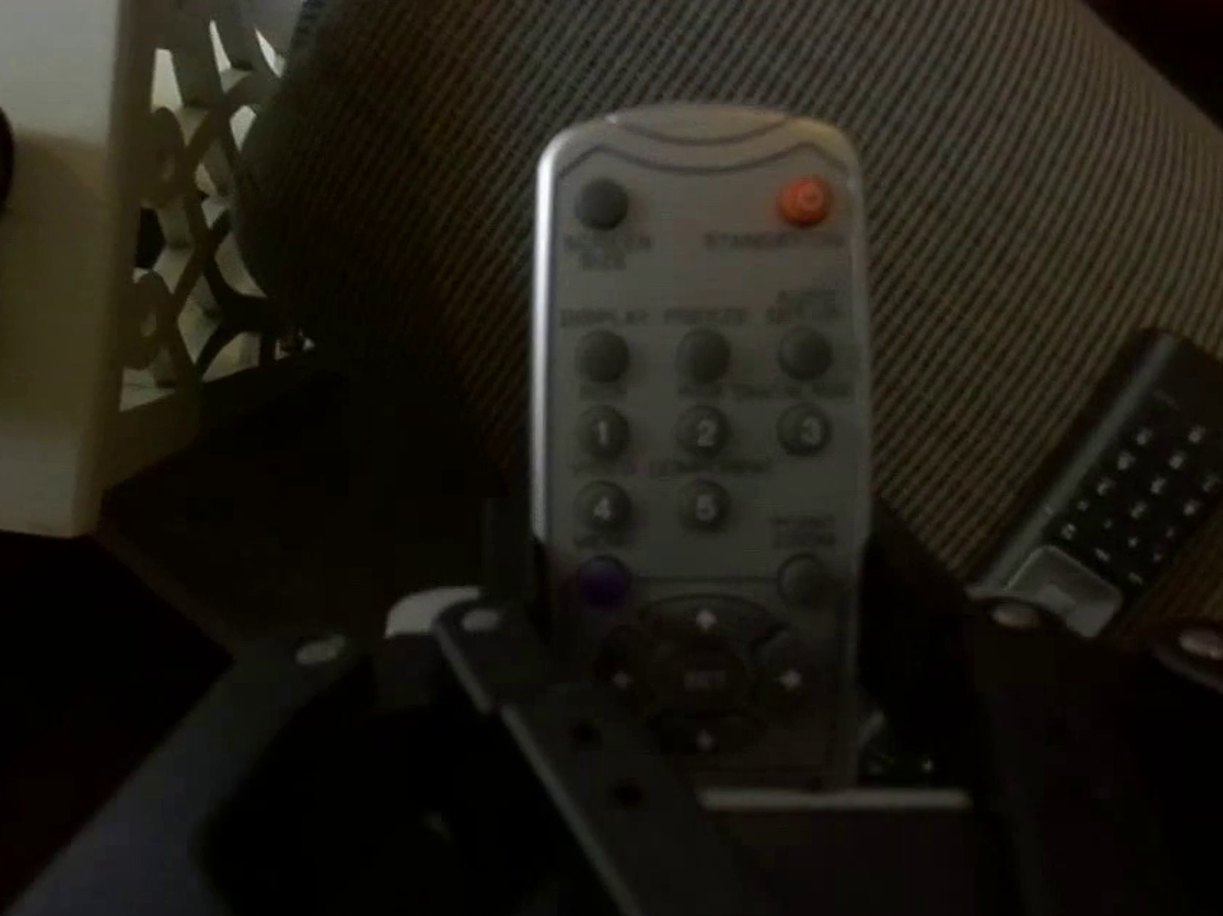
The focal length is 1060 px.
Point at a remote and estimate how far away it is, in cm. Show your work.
Position in the image: (702, 478)
Edges: (533, 444), (869, 444)
Size in pixels = 869 − 533 = 336 px
Physical size ≈ 4.7 cm
Depth = focal length × physical size / size in pixels = 1060 × 4.7 / 336 = 14.8 cm
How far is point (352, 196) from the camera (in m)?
0.386
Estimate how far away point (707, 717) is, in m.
0.151
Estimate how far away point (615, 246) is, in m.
0.150
